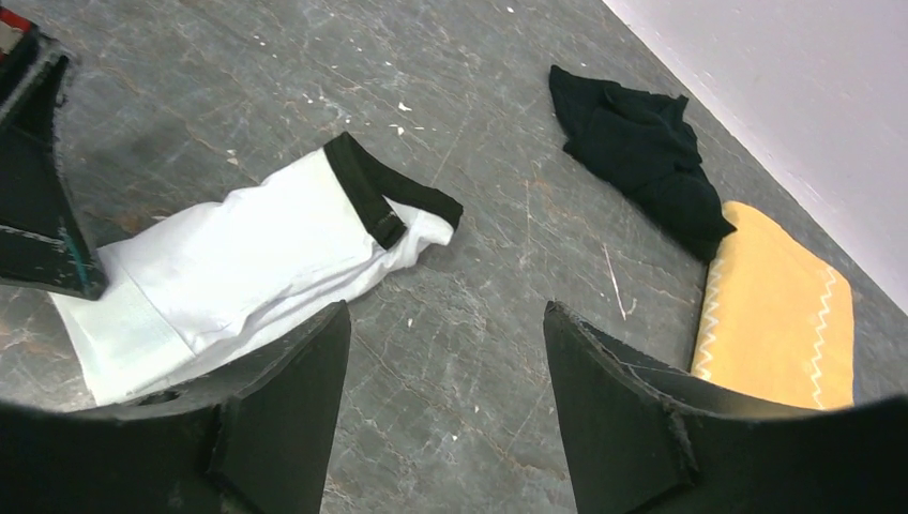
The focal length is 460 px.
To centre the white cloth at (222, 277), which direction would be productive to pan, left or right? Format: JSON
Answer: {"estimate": "left"}
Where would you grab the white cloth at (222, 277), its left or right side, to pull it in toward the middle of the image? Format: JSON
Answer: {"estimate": "right"}
